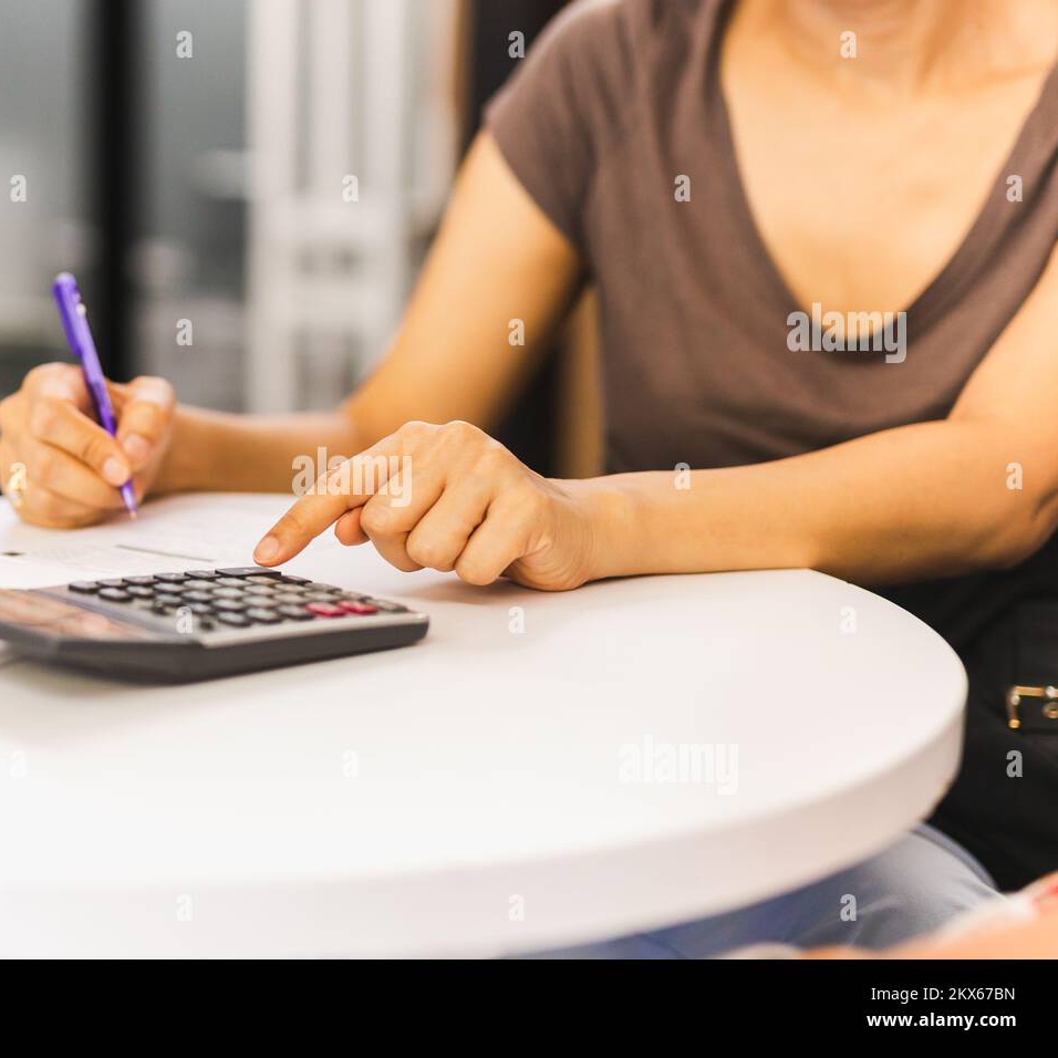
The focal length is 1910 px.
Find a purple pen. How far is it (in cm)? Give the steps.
Position in the image: (87, 362)
Endpoints: (59, 272), (136, 514)
Span in pixels = sqrt((136 - 59)**2 + (514 - 272)**2) = 254 px
Physical span ~ 12.0 cm
Distance = focal length * physical span / span in pixels = 1910 * 12.0 / 254 = 90.2 cm
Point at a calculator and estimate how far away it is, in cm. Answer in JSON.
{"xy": [174, 622], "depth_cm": 63.4}
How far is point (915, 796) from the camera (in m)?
0.581
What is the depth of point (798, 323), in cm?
98.9
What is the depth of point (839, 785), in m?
0.559
